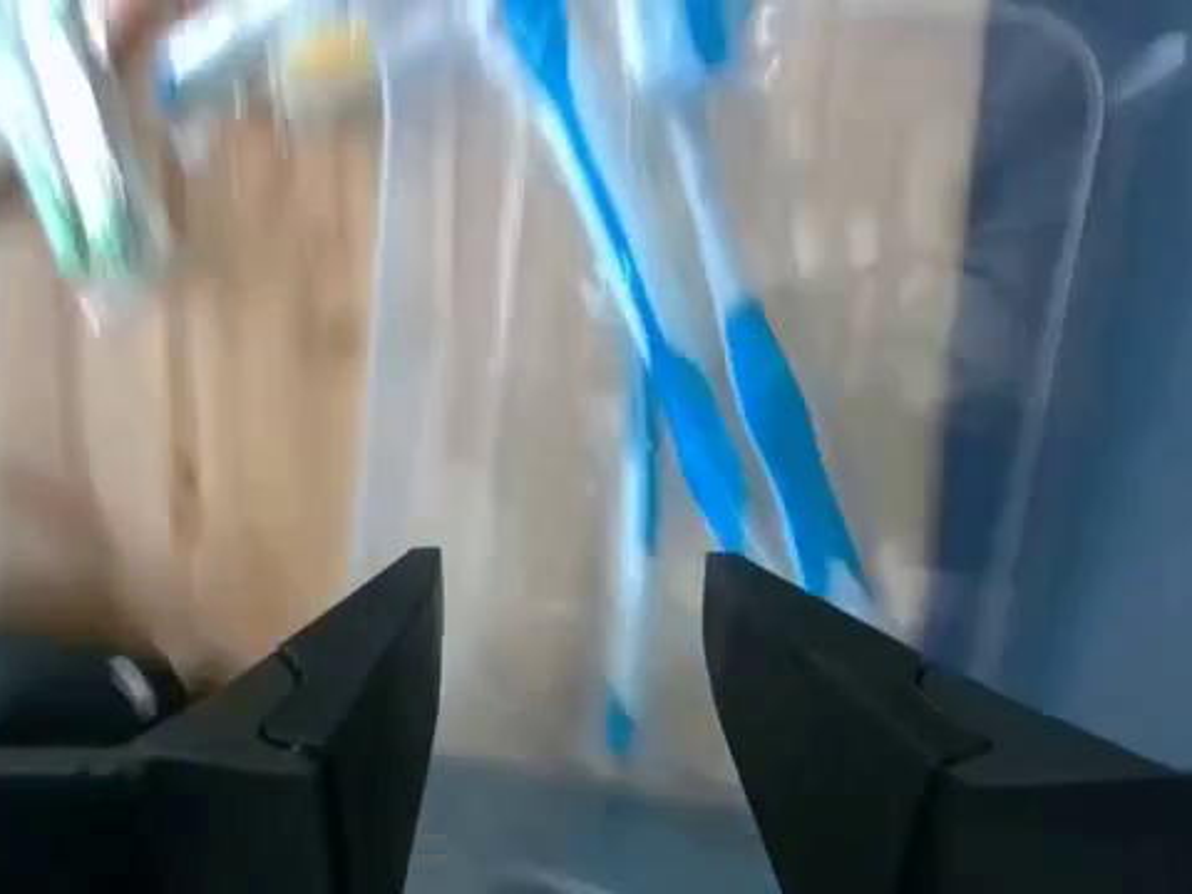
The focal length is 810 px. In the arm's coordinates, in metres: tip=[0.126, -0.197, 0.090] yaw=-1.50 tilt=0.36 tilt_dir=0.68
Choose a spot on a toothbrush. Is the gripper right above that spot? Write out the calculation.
Toothbrush: at (545, 48)
Where the gripper would land: (613, 512)
Offset right in the image: about -0.016 m
Offset up in the image: about 0.111 m
Image right, in the arm's axes = (cos(yaw), sin(yaw)) = (cos(-1.50), sin(-1.50)) = (0.071, -0.997)
Image up, in the arm's axes = (-sin(yaw), cos(yaw)) = (0.997, 0.071)
Move = offset right * image right + offset up * image up = -0.016 * (0.071, -0.997) + 0.111 * (0.997, 0.071) = (0.110, 0.024) m
New position = tip + move = (0.126, -0.197) + (0.110, 0.024) = (0.236, -0.173) m
Distance to move = sqrt(0.110^2 + 0.024^2) = 0.113 m
Lined up (within 0.02 m)? 0.113 >= 0.02, so no
